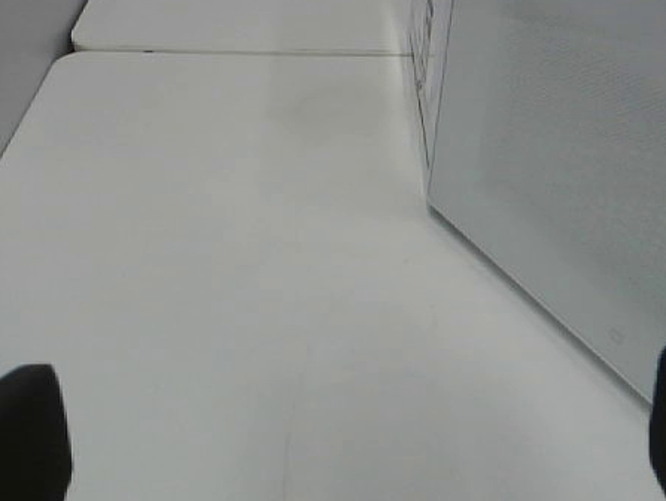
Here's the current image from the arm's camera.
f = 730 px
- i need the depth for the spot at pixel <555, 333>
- about 19 in
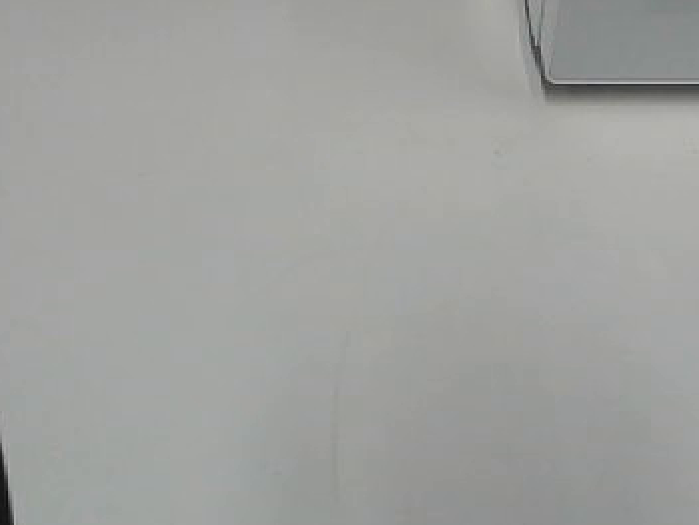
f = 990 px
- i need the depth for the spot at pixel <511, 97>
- about 21 in
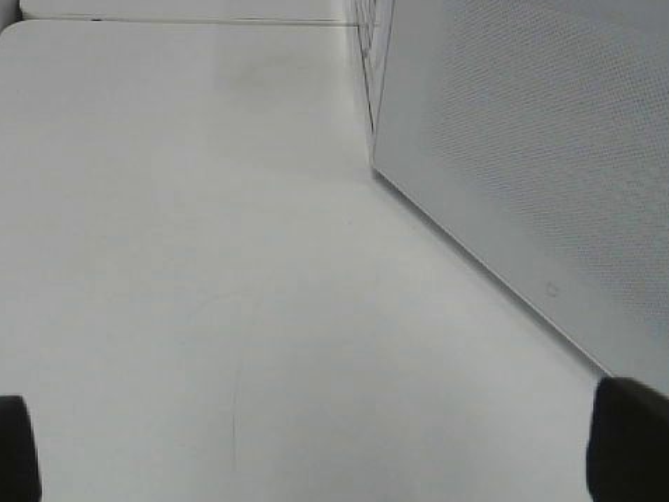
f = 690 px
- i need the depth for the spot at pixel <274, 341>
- about 17 in
